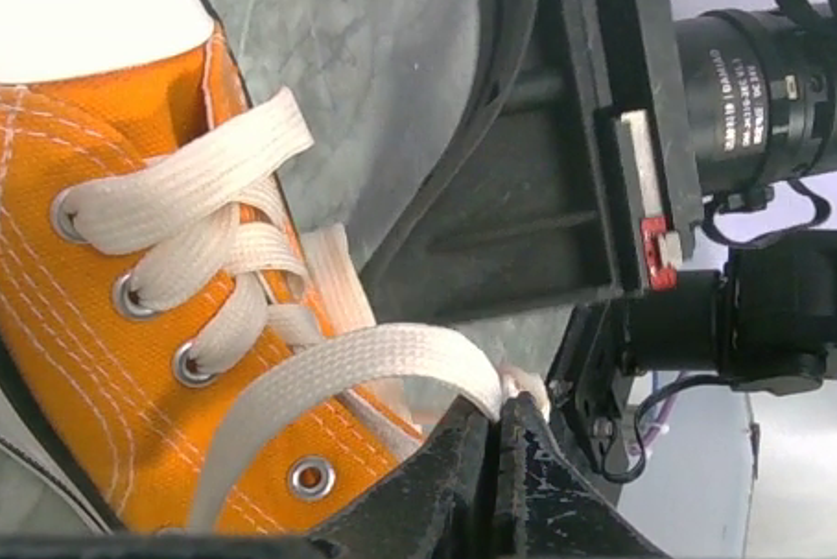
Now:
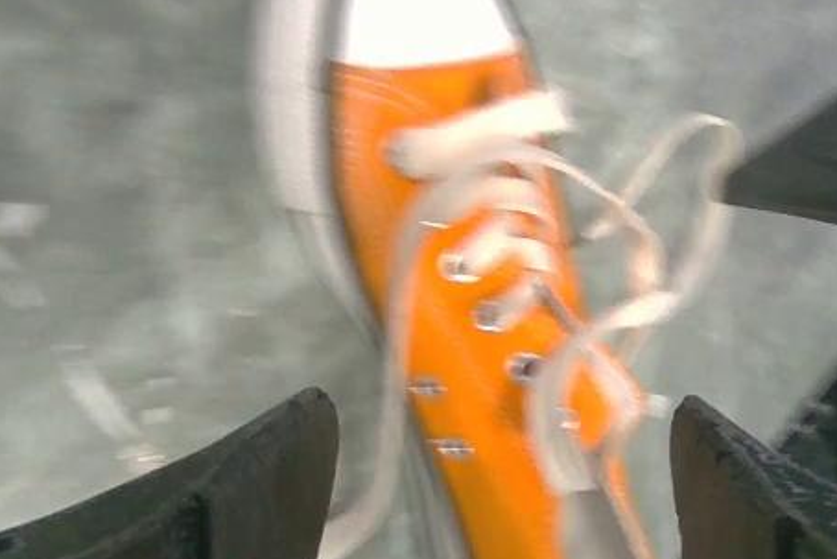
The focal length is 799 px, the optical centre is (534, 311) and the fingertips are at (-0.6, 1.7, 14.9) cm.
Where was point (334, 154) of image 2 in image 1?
out of view
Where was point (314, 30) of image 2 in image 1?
out of view
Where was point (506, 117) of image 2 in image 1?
[235, 140]
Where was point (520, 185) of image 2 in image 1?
[263, 232]
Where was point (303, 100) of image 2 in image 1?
out of view
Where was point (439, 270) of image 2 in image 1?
[175, 376]
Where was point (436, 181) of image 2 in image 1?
[153, 253]
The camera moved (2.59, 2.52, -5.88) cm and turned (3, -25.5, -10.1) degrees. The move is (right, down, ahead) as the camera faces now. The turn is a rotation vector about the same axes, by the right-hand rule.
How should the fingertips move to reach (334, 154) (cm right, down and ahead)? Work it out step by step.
In image 1: out of view, so can't triangulate
Depth by eye ≈ 20.5 cm
Right of the camera = (x - centre x) × depth / focal length = (334 - 534) × 20.5 / 799 = -5.1 cm
Down from the camera = (y - centre y) × depth / focal length = (154 - 311) × 20.5 / 799 = -4.0 cm
Offset = (right, down, depth) - fingertips = (-5.1, -4.0, 20.5) - (-0.6, 1.7, 14.9) = (-4.5, -5.7, 5.6) cm
Is that point where the fingertips would close? no
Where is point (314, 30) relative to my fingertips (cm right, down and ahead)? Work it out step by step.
In image 1: out of view, so can't triangulate
Depth by eye ≈ 19.8 cm
Right of the camera = (x - centre x) × depth / focal length = (314 - 534) × 19.8 / 799 = -5.5 cm
Down from the camera = (y - centre y) × depth / focal length = (30 - 311) × 19.8 / 799 = -7.0 cm
Offset = (right, down, depth) - fingertips = (-5.5, -7.0, 19.8) - (-0.6, 1.7, 14.9) = (-4.9, -8.7, 4.9) cm
Is that point where the fingertips would close? no
